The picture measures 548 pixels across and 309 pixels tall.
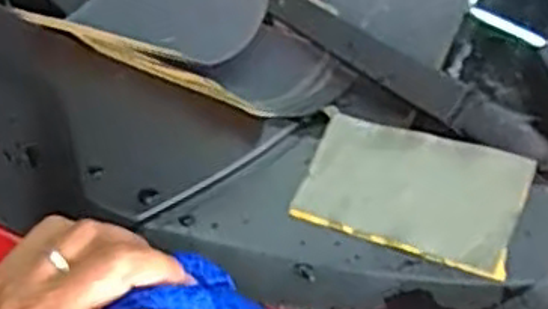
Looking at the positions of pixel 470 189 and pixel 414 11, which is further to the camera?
pixel 414 11

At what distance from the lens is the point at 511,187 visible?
1.564ft

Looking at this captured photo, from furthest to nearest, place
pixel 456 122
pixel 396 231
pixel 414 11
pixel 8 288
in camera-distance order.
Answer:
pixel 414 11, pixel 456 122, pixel 396 231, pixel 8 288

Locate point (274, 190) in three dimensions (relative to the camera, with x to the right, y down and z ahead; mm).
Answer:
(0, 20, 508)

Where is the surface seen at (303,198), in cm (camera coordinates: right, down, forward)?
(1.6, 2.4, 50.0)

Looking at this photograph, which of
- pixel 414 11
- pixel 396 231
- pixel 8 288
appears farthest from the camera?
pixel 414 11

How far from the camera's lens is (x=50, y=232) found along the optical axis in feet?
1.50

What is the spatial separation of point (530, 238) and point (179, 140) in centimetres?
20.8

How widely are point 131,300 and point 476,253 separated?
178mm

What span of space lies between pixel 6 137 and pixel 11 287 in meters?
0.17

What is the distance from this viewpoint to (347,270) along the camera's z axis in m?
0.48

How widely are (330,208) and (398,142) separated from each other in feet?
0.18

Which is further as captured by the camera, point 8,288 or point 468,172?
point 468,172

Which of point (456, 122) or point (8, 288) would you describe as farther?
point (456, 122)

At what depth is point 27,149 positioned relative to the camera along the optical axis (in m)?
0.57

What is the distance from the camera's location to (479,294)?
459 millimetres

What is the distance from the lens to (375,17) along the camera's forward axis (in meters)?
0.61

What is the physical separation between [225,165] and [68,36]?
0.17 metres

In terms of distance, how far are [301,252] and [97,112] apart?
17.2 cm

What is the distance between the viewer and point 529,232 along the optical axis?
46.6cm

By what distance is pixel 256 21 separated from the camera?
0.61 m

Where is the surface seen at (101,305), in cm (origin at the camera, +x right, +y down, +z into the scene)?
(-8.1, 7.1, 42.2)

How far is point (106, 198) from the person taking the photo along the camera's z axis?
1.708 ft
